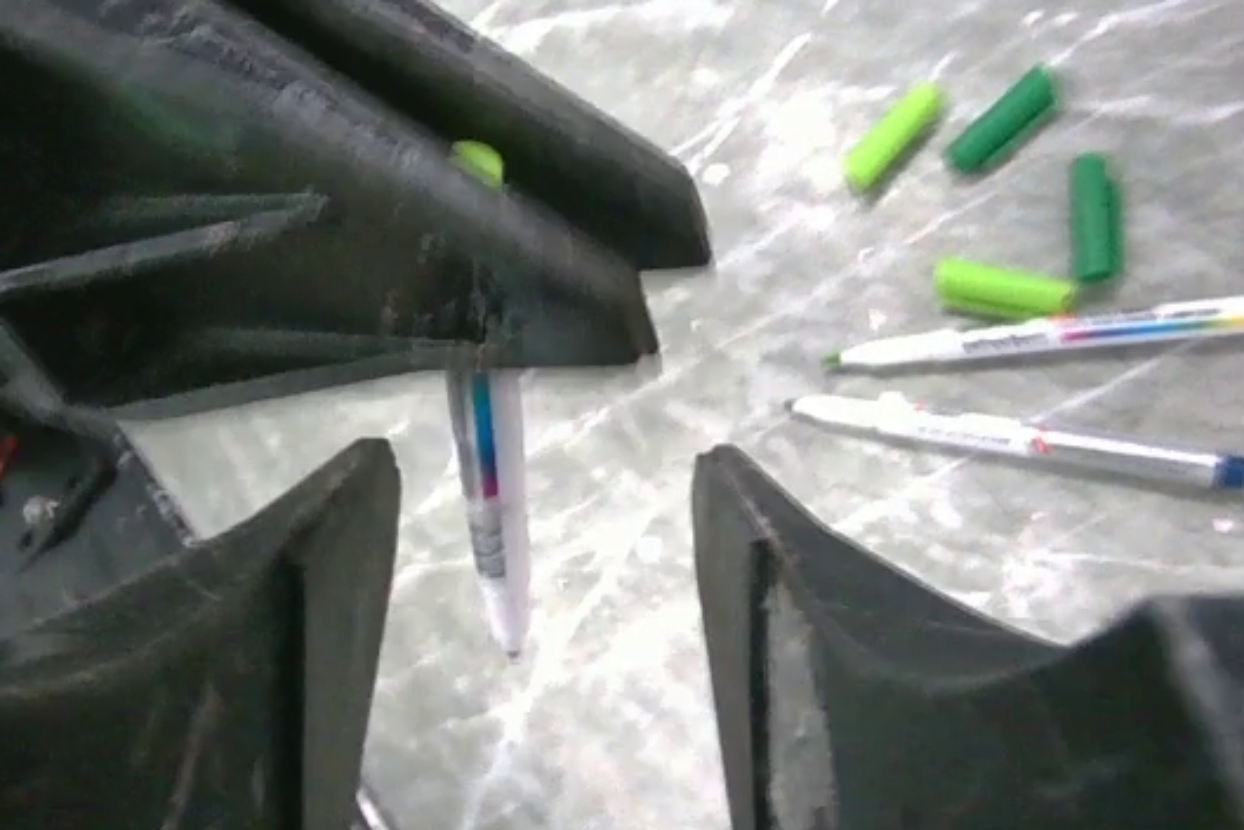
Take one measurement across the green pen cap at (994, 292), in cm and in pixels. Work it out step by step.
Real span ≈ 4.1 cm
Edges: (934, 281), (1071, 307)
Span in pixels = sqrt((1071 - 934)^2 + (307 - 281)^2) = 139 px
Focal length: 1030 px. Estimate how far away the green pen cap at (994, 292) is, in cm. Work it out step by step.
Distance = focal length * real span / span in pixels = 1030 * 4.1 / 139 = 30.4 cm
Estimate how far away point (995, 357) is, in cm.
32.1
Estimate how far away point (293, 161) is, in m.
0.109
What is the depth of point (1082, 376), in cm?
31.1
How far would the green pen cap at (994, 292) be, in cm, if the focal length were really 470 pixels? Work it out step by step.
Distance = focal length * real span / span in pixels = 470 * 4.1 / 139 = 13.9 cm
